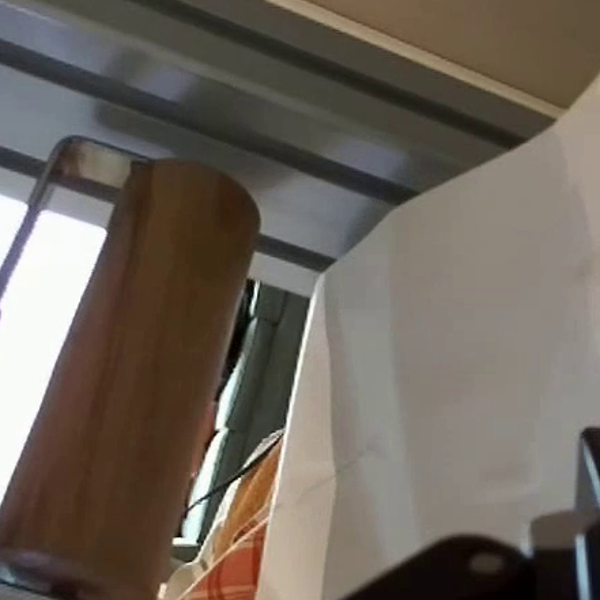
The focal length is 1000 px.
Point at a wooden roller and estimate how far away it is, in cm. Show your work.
Pixel: (89, 516)
Opposite edges: (60, 356), (205, 409)
Span in pixels = √((205 − 60)² + (409 − 356)²) = 154 px
Actual span ≈ 3.6 cm
Depth = focal length × actual span ÷ span in pixels = 1000 × 3.6 ÷ 154 = 23.4 cm
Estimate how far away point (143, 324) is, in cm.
24.2
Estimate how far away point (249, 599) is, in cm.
51.2
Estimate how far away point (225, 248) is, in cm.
26.5
